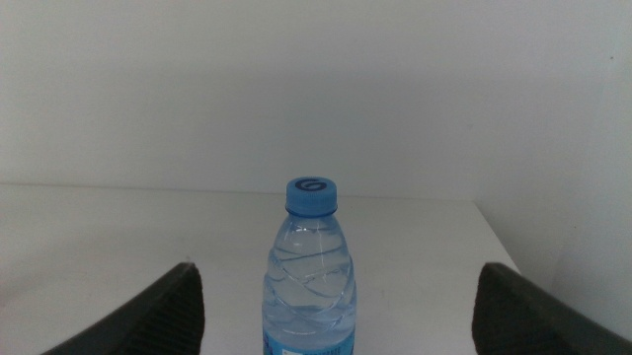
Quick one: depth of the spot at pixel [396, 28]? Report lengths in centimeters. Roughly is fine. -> The camera is 57 cm from the spot at pixel [396, 28].
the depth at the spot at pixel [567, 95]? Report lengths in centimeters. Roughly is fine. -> About 59 cm.
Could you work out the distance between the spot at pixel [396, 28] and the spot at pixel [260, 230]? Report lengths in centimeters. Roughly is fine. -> About 31 cm, straight-line.
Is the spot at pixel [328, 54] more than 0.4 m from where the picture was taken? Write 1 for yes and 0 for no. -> 1
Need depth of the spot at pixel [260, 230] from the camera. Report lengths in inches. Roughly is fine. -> Approximately 22 in.
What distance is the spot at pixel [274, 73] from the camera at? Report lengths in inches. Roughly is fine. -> Depth: 24 in.
